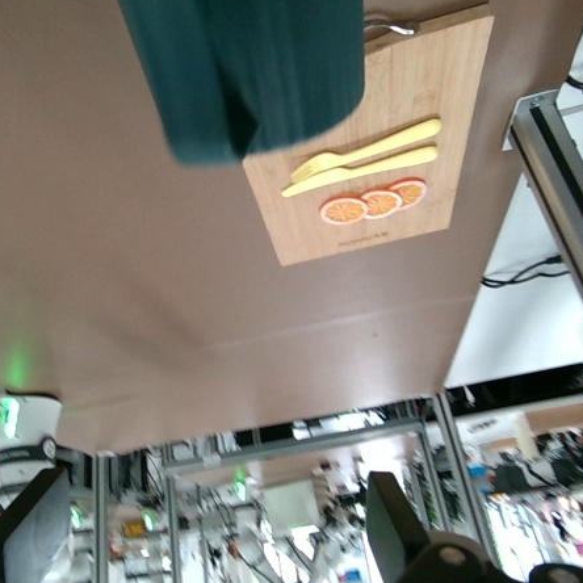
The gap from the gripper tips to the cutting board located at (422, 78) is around 17.3 inches.
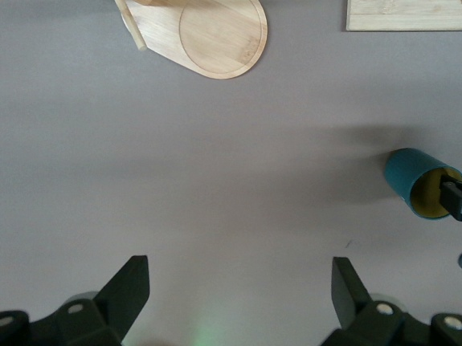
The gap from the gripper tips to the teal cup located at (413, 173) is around 13.7 inches.
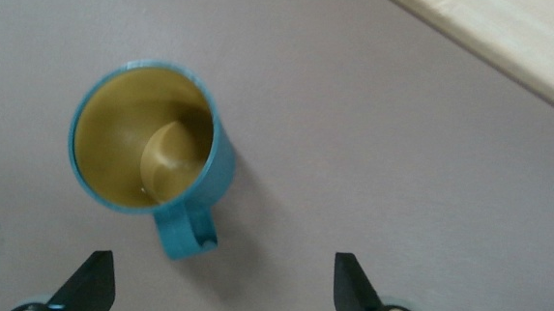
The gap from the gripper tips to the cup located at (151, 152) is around 6.1 inches.
